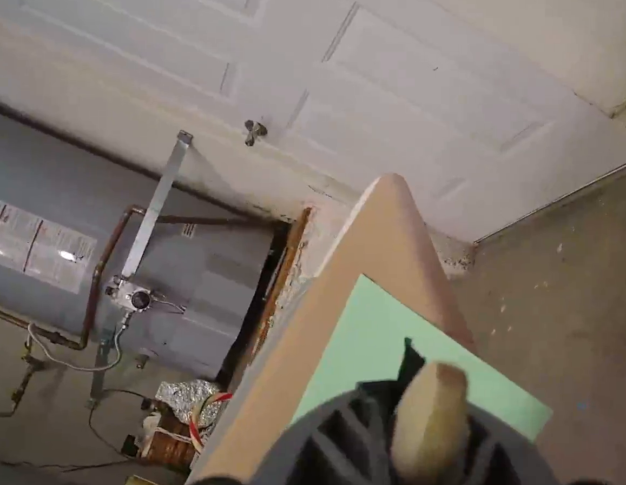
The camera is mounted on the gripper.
Question: What's the camera's distance to the point at (404, 55)?
Answer: 1.14 m

Question: How far do you reckon the point at (498, 256) is from the point at (404, 55)?
Answer: 0.79 m

Question: Could you estimate how far the point at (593, 314) is from the camera?
Answer: 1.12 m

Question: Where along the depth axis is the point at (545, 317), counting from the camera?
Answer: 1.29 m

Question: Tell me how far into the scene the point at (498, 256) sits, measured from the camera.
Answer: 1.65 m

Question: I'm trying to tell which is farther from the camera, the point at (620, 85) or the point at (186, 39).
Answer: the point at (186, 39)

Question: Checking: how far is the point at (296, 157) from my camera right now?
Answer: 1.69 m

